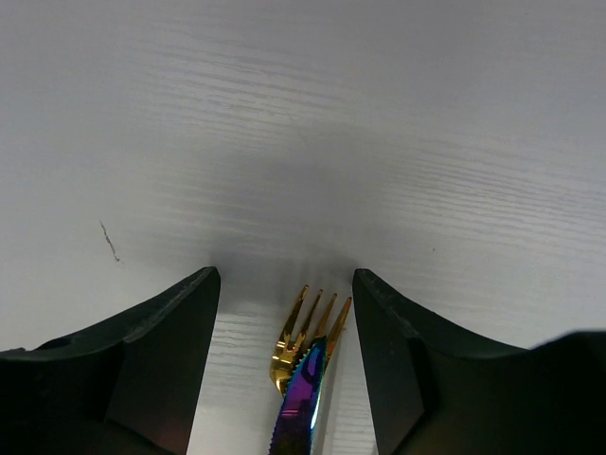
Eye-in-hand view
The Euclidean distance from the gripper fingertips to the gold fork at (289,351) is 3.1cm.
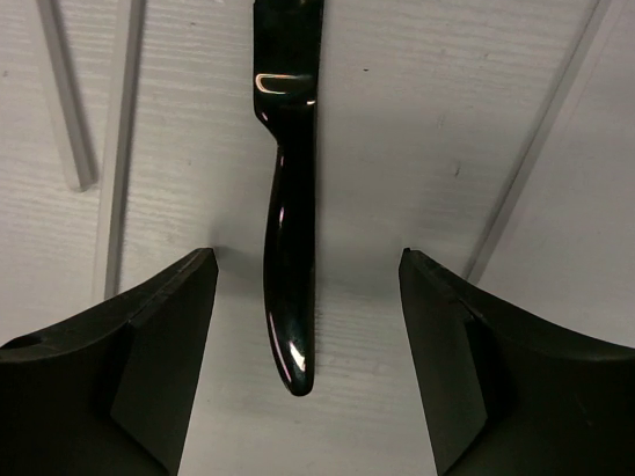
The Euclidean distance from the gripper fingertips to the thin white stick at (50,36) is 10.0cm.
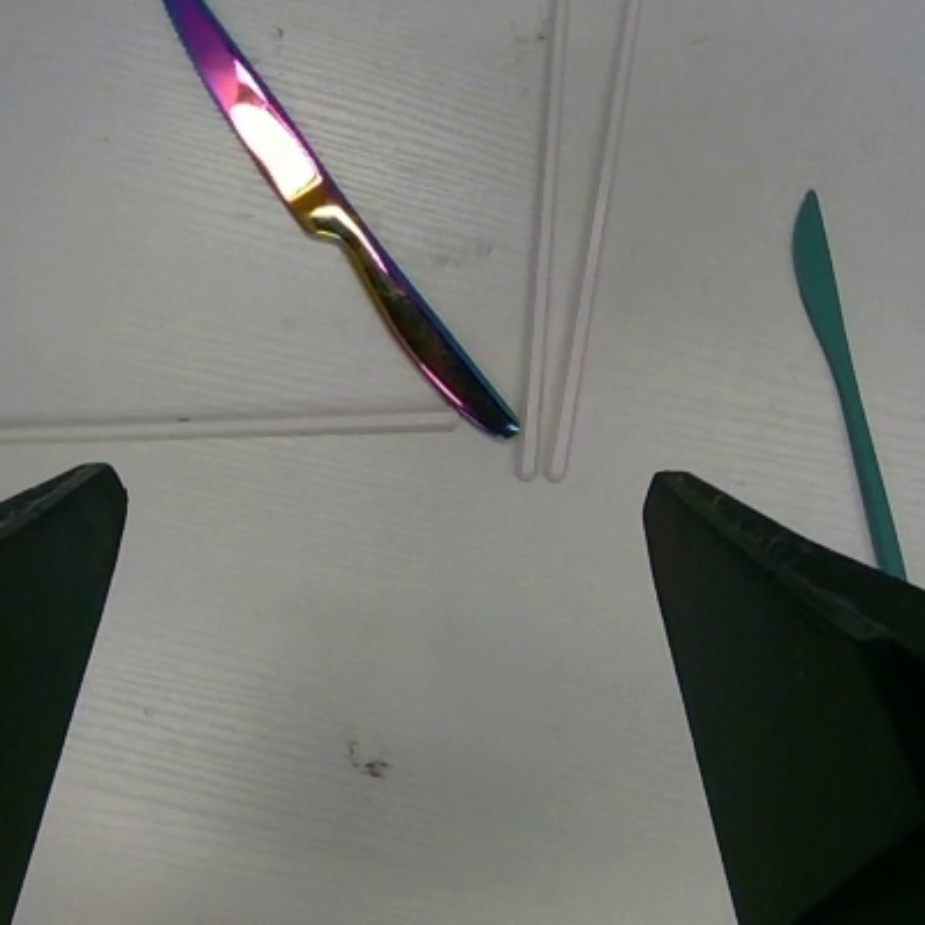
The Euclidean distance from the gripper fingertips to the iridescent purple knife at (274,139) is 20.8cm.
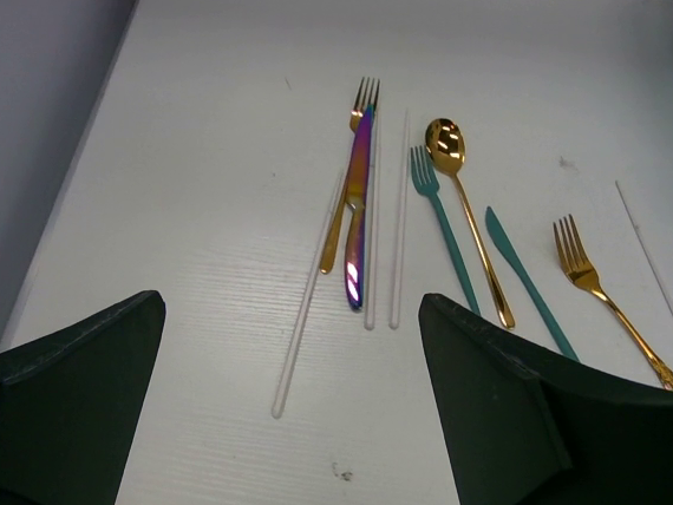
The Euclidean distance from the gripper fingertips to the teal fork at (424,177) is 32.3cm.
